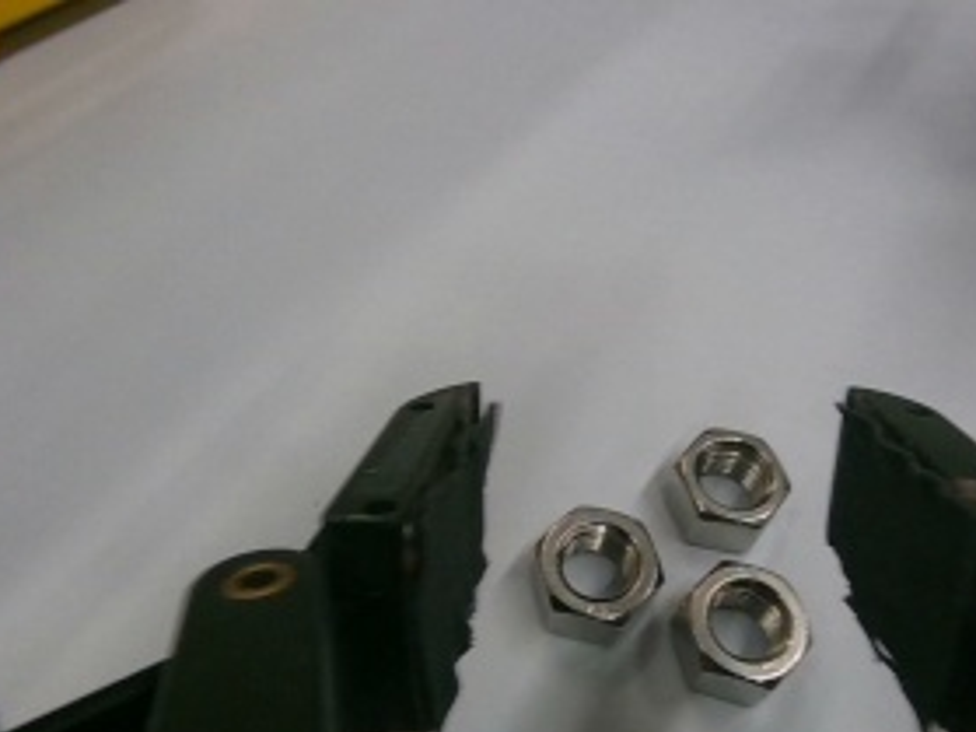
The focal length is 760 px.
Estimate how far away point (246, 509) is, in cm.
14.0
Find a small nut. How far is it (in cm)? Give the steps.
Location: (603, 534)
Opposite edges: (581, 639), (612, 514)
Size in the image = sqrt((612 - 581)^2 + (639 - 514)^2) = 129 px
Physical size: about 2.3 cm
Depth = focal length * physical size / size in the image = 760 * 2.3 / 129 = 13.6 cm
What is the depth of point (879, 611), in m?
0.09
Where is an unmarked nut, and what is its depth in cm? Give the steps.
Location: (729, 488)
Opposite edges: (683, 532), (767, 448)
Size in the image = sqrt((767 - 683)^2 + (532 - 448)^2) = 119 px
Physical size: about 2.3 cm
Depth = focal length * physical size / size in the image = 760 * 2.3 / 119 = 14.7 cm
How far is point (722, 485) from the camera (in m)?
0.15
